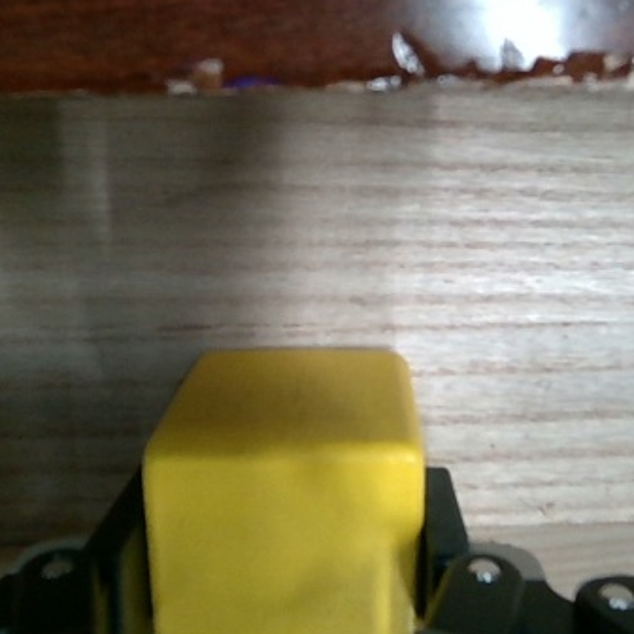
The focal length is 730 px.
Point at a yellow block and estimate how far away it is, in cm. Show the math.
Pixel: (285, 459)
Edge pixels: (148, 517), (421, 517)
Apparent size = 421 - 148 = 273 px
Actual size ≈ 4.9 cm
Distance from the camera = focal length * actual size / apparent size = 730 * 4.9 / 273 = 13.1 cm
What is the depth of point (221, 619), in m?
0.134
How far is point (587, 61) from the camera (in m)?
0.075
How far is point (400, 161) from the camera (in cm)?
17.0
